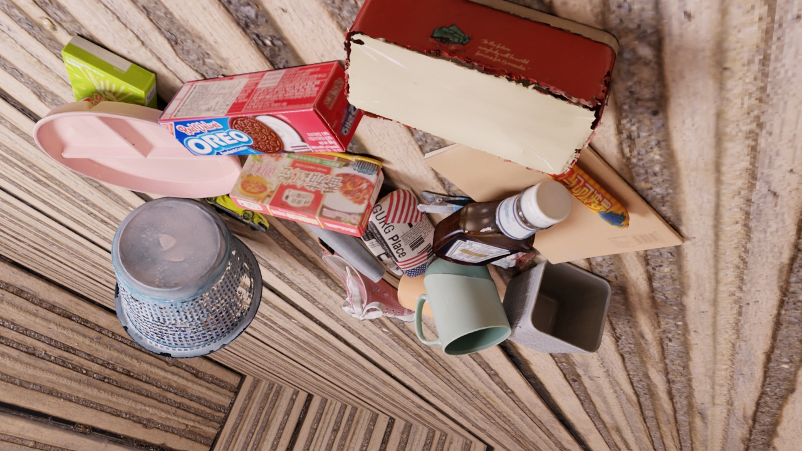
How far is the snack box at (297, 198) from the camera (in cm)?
61.9
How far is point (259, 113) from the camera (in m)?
0.505
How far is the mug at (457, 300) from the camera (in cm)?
70.1
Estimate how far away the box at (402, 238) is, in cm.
68.7
